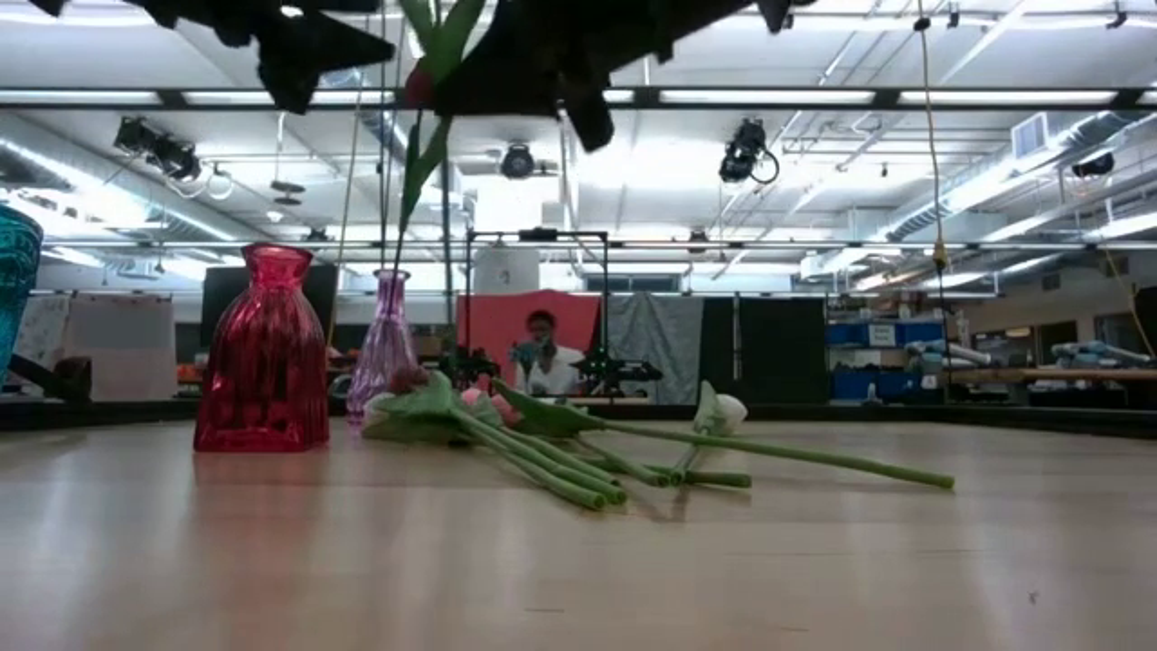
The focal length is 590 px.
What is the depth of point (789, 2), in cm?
32.1
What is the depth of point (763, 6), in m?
0.345
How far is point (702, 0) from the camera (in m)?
0.326
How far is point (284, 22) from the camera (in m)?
0.398
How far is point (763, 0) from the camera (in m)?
0.342
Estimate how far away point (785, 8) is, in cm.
32.6
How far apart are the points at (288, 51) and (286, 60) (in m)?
0.007
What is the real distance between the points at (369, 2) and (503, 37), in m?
0.083
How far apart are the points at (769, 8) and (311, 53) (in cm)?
29.2
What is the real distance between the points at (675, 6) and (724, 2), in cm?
3.0
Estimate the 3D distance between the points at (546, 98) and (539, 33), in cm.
4.6
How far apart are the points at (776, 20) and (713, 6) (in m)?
0.039
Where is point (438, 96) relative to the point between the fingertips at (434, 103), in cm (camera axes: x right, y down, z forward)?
0.4, -0.2, -0.7
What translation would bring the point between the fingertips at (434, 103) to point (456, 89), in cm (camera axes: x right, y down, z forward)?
1.6, -0.4, -1.3
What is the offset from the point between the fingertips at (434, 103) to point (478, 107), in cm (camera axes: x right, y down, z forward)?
2.7, 0.3, -0.3
